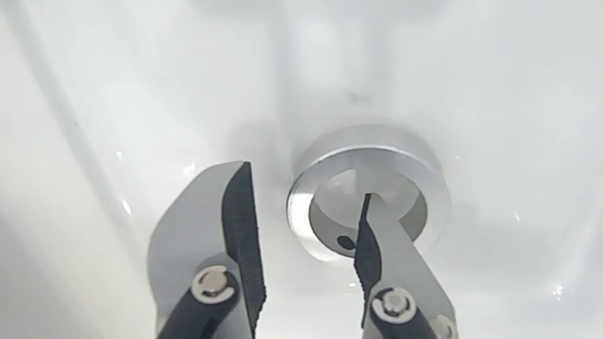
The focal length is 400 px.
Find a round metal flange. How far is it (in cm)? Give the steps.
Location: (351, 163)
Endpoints: (287, 201), (444, 181)
Size in pixels = sqrt((444 - 287)**2 + (201 - 181)**2) = 158 px
Real size ~ 4.9 cm
Distance from the camera = focal length * real size / size in pixels = 400 * 4.9 / 158 = 12.4 cm
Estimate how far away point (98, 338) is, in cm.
20.7
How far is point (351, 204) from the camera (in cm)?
13.7
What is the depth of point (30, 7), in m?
0.111
